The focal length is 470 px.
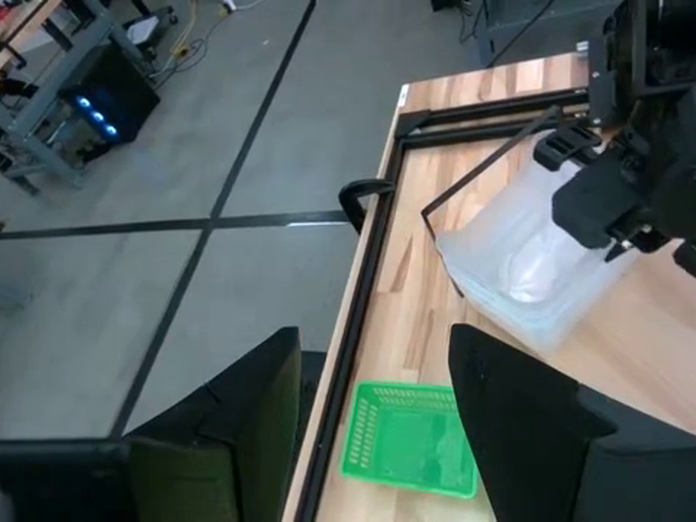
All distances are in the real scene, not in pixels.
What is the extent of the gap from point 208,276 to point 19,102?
2189mm

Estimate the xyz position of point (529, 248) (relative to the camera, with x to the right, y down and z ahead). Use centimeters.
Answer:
(18.3, -1.2, 48.0)

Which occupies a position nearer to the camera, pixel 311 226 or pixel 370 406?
pixel 370 406

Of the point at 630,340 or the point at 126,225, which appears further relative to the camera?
the point at 126,225

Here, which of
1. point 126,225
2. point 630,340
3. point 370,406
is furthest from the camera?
point 126,225

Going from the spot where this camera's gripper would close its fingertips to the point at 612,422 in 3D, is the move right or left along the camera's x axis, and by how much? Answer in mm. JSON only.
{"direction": "right", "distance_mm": 29}

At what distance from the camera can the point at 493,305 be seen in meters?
0.519

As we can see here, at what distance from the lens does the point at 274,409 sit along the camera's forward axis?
77 mm

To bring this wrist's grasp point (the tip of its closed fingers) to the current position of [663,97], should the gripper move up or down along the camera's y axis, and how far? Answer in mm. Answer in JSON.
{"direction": "up", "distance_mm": 122}

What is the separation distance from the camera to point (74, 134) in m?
3.516

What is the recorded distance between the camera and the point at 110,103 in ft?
10.752

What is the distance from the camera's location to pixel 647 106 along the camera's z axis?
324 millimetres

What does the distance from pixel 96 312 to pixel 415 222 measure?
2198 millimetres

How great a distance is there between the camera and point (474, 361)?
0.090 m

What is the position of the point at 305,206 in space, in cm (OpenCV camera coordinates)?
(-20.6, -25.8, 223.9)

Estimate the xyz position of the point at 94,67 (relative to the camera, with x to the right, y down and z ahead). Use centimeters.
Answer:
(-174.9, -133.7, 316.8)

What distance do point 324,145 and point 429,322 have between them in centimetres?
194.0

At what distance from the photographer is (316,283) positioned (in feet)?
6.338

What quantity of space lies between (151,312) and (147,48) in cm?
293.2

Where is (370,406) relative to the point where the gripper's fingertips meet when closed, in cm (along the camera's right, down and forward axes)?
(2.2, 16.3, 47.9)

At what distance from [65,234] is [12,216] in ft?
2.781

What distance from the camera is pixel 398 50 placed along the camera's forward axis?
269.7cm

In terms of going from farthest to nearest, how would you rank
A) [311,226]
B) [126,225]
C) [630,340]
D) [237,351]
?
1. [126,225]
2. [311,226]
3. [237,351]
4. [630,340]

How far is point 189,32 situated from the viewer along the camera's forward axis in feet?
13.726

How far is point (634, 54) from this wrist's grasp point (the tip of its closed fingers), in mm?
286

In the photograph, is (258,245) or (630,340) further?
(258,245)

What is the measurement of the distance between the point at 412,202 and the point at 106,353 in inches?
76.97
